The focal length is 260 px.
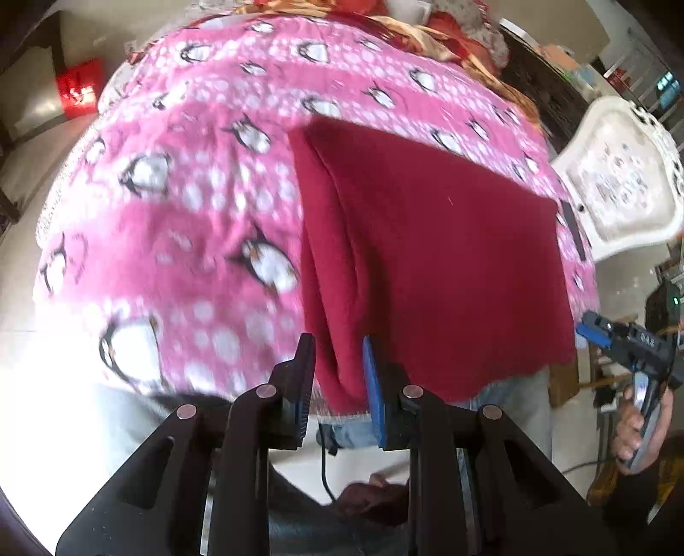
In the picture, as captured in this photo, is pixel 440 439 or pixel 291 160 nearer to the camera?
pixel 440 439

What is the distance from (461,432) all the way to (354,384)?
0.095 meters

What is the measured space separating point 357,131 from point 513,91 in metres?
0.753

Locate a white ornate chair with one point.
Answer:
(619,183)

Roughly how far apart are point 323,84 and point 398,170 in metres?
0.194

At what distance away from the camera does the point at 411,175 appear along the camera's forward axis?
0.224 meters

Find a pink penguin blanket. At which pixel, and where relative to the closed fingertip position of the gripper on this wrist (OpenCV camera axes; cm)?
[192,213], offset (-10.9, -8.5, 4.1)

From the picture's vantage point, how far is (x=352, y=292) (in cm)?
16.6

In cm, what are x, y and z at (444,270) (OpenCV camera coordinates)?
(8.8, -0.8, 20.8)

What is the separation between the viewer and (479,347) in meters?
0.201

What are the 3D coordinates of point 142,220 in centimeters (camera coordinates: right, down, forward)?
(-14.0, -4.3, 14.7)

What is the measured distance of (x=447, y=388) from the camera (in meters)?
0.183

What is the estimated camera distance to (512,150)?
0.385 m

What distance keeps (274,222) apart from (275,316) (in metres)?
0.076

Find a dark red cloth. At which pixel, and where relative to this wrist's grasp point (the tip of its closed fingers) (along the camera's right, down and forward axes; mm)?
(449, 256), offset (97, -56, 84)

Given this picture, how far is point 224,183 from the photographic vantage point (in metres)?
0.193

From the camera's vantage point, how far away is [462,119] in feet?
1.173

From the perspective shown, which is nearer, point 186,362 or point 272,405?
point 272,405

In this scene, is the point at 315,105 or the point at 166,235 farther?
the point at 315,105

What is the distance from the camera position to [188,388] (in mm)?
127
